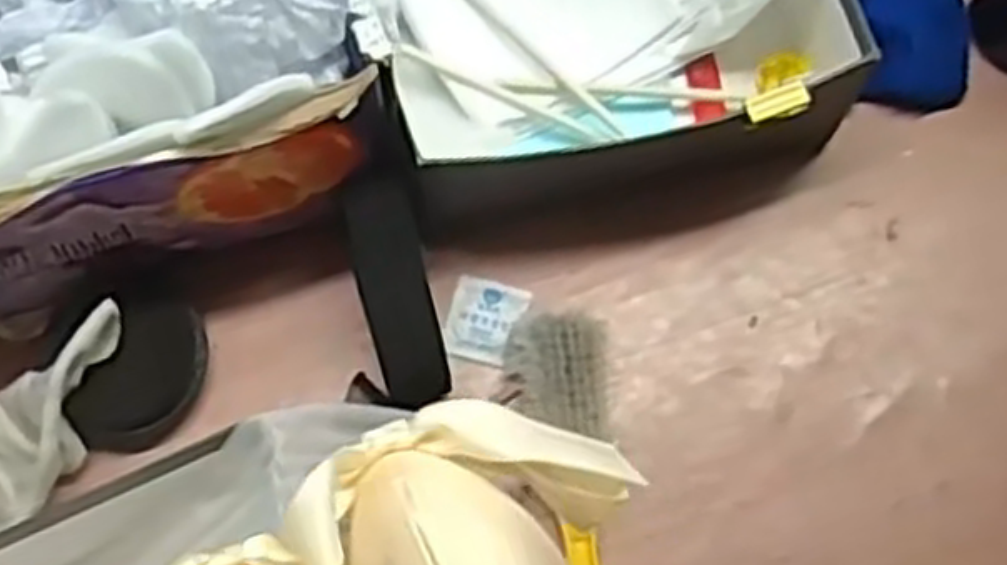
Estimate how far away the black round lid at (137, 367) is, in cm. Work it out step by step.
Edge pixels: (134, 295), (134, 456)
Physical size ≈ 8.9 cm
Size in pixels = 456 - 295 = 161 px
Focal length ≈ 1230 px
Depth = focal length · physical size / size in pixels = 1230 · 8.9 / 161 = 68.0 cm
